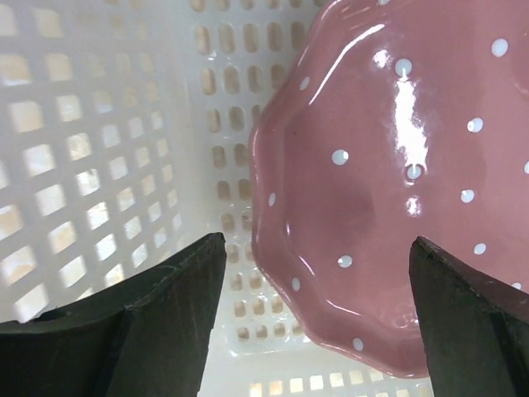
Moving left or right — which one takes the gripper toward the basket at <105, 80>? left
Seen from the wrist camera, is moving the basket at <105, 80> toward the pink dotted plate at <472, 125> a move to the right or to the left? right
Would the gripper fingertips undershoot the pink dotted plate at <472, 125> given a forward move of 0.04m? Yep.
